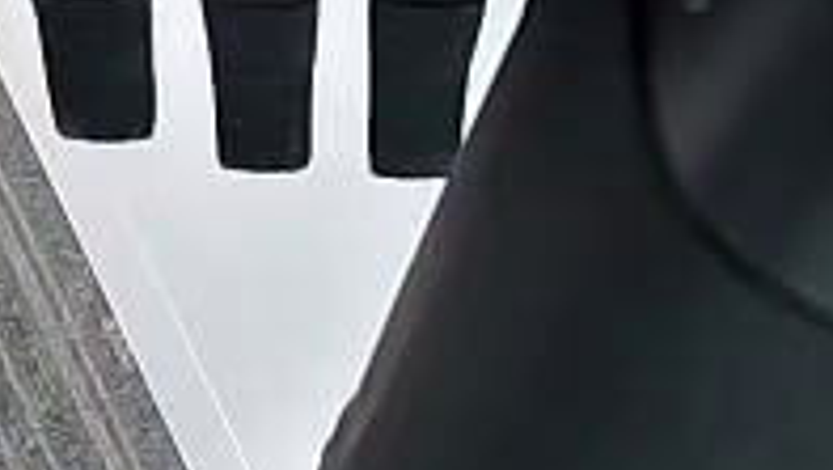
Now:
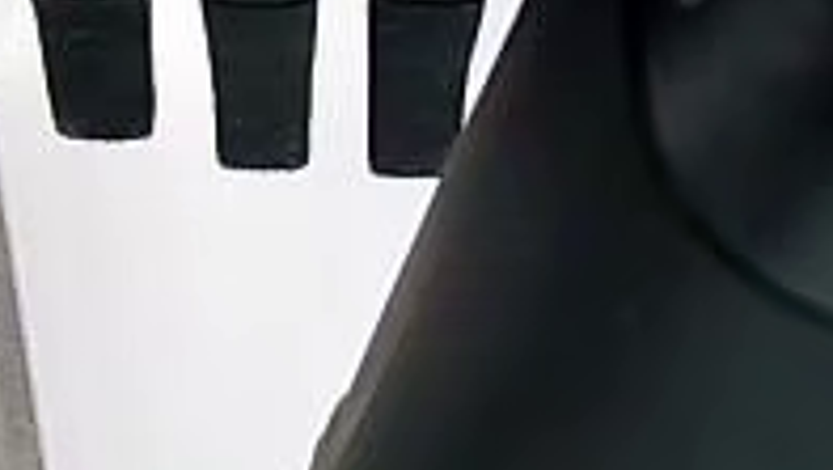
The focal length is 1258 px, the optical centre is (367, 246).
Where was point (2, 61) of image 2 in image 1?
out of view
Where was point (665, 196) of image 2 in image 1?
on the gripper
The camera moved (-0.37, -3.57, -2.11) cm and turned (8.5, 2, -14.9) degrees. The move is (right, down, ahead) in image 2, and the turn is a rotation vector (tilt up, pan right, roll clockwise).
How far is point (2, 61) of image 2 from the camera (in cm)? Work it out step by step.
In image 1: out of view, so can't triangulate
Estimated depth ≈ 65.2 cm
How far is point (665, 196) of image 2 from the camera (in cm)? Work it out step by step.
In image 1: it moves with the camera, so can't triangulate
Estimated depth ≈ 4.4 cm
